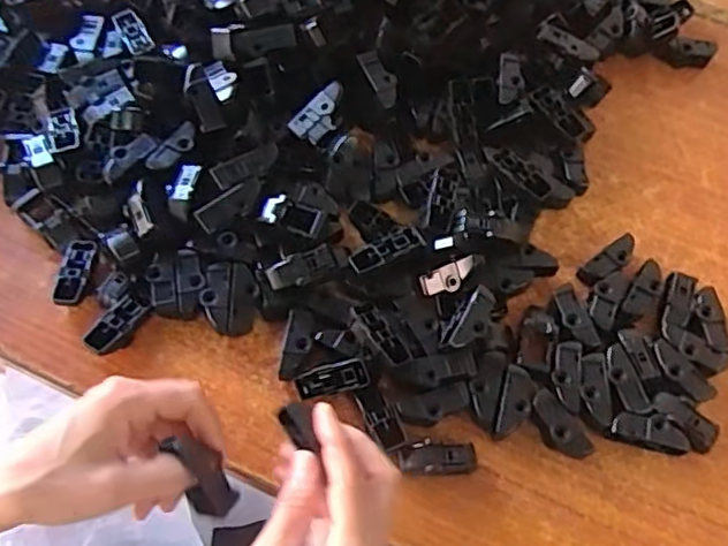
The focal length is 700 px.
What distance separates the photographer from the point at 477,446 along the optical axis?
0.430 metres

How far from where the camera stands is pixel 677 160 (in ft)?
1.768

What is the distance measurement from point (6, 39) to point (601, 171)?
45.9 centimetres

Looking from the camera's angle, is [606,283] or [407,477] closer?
[407,477]

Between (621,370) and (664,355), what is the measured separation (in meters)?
0.031

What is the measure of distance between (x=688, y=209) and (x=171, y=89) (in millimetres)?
384

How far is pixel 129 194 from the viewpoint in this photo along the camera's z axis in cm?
46.2

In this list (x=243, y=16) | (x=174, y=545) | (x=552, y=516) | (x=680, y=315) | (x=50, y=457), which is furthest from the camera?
(x=174, y=545)

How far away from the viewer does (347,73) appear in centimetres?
51.4

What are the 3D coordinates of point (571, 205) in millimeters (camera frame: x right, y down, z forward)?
(152, -49, 515)

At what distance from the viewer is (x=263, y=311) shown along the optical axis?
0.457 metres

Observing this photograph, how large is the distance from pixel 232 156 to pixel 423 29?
0.588 ft

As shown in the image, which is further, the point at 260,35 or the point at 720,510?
the point at 260,35

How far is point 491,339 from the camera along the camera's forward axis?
444mm

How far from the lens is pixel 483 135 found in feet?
1.680

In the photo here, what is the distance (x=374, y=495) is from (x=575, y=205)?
272mm

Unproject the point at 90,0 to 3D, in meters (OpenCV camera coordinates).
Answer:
(-0.218, -0.217, 0.560)

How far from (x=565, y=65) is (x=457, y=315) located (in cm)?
23.7

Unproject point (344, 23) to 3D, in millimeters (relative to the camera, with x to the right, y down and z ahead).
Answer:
(-15, -193, 544)

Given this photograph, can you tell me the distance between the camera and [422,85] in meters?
0.531

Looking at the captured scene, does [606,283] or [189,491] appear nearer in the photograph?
[189,491]

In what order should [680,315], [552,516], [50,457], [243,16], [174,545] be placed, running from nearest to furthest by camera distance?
[50,457], [552,516], [680,315], [243,16], [174,545]

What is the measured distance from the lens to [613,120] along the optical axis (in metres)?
0.549
